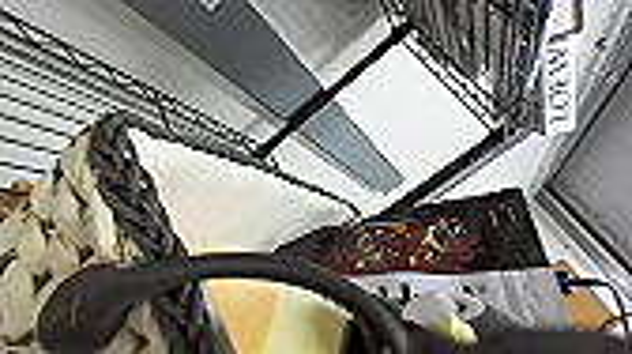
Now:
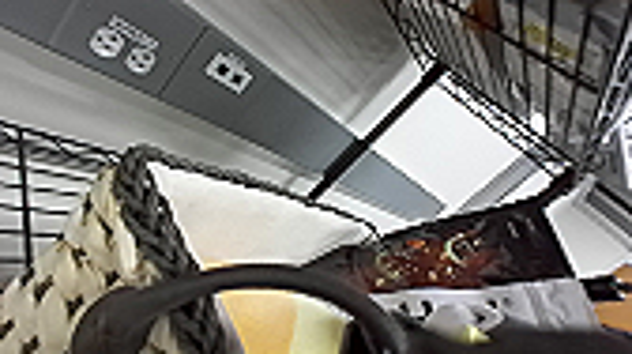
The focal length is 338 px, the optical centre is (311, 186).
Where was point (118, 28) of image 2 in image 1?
out of view
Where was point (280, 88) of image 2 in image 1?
[250, 18]
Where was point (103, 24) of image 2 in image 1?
out of view
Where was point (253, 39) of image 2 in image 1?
out of view
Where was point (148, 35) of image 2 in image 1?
out of view
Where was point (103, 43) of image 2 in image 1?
out of view
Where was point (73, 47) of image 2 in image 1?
out of view
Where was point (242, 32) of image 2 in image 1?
out of view
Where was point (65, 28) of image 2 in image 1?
out of view
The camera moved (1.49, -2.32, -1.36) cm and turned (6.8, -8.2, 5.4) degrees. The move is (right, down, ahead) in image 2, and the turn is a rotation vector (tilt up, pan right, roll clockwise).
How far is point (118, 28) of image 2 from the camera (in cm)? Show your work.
Match in image 1: out of view, so can't triangulate
Depth ~ 38.0 cm
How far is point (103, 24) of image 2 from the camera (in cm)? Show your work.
Match in image 1: out of view, so can't triangulate
Depth ~ 37.0 cm
